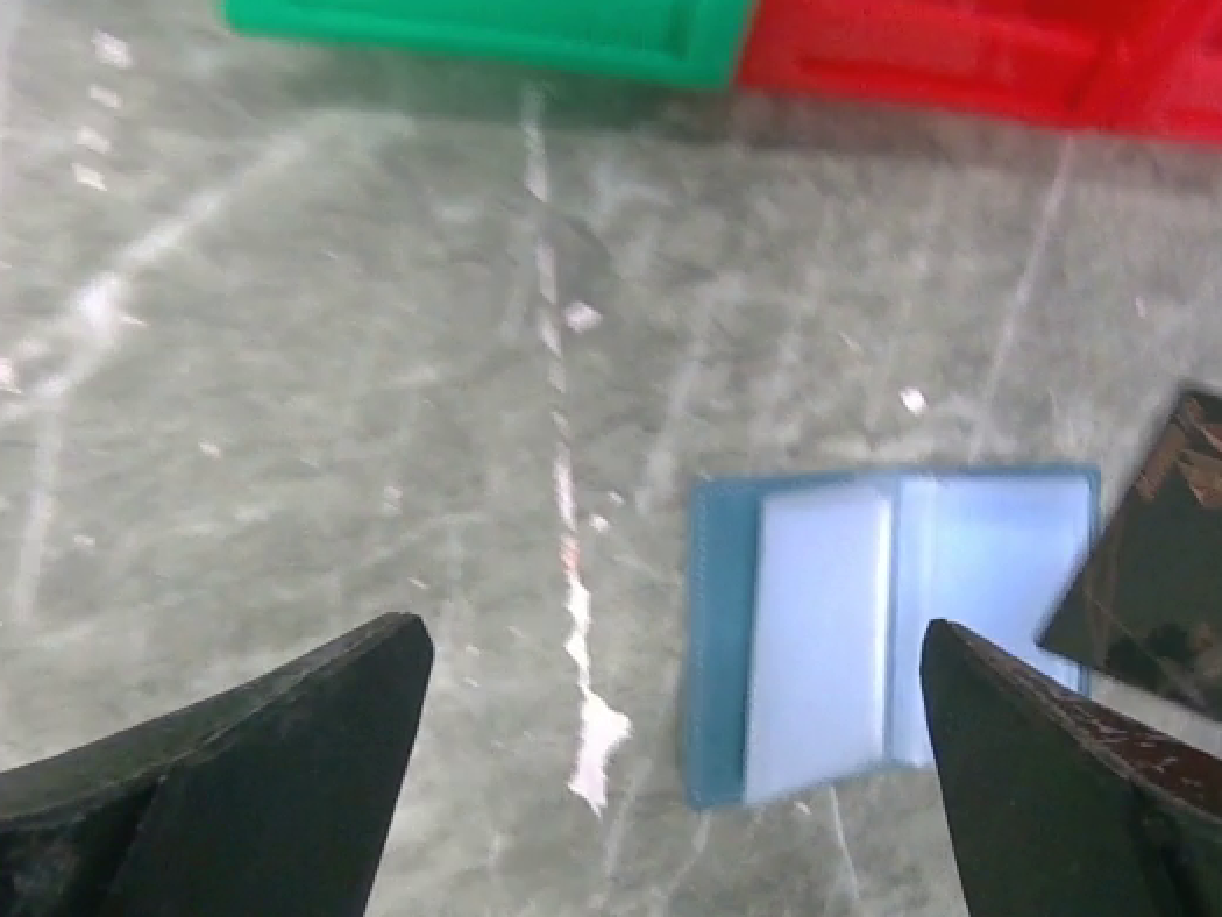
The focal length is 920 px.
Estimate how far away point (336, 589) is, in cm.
25.2
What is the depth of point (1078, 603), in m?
0.225
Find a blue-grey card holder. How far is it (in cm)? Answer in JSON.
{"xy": [820, 573], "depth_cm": 28.7}
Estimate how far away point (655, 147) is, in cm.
26.4
